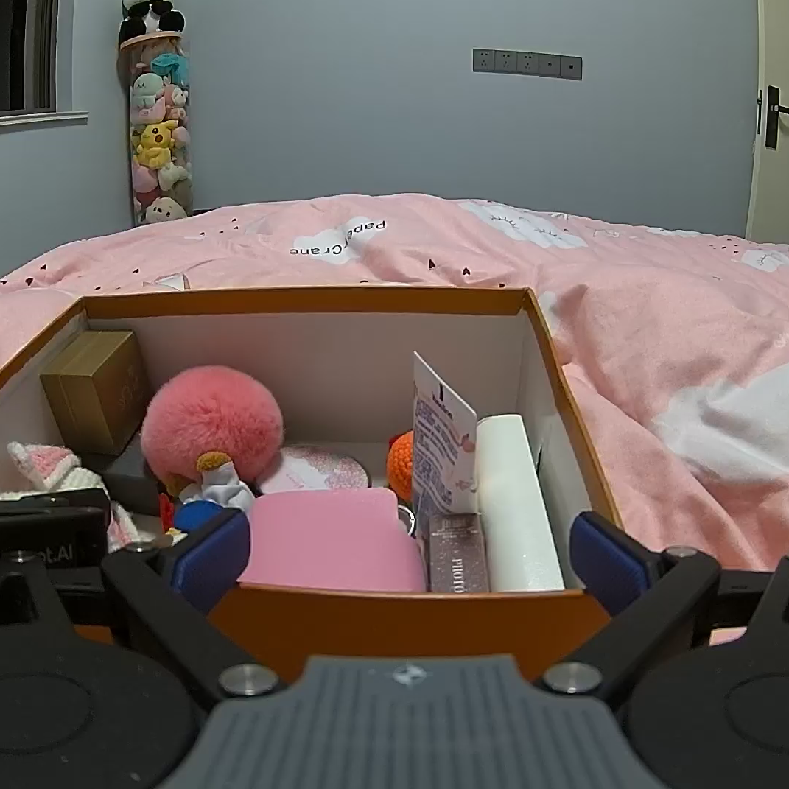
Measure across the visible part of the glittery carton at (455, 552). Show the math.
Real size ≈ 2.4 cm
Edge pixels: (425, 555), (485, 550)
Apparent size = √((485 − 425)² + (555 − 550)²) = 60 px
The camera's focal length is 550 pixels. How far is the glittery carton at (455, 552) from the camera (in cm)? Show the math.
Distance from the camera = focal length × real size / apparent size = 550 × 2.4 / 60 = 22.0 cm
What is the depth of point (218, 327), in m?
0.326
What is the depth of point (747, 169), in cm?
172.3
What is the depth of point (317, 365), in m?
0.336
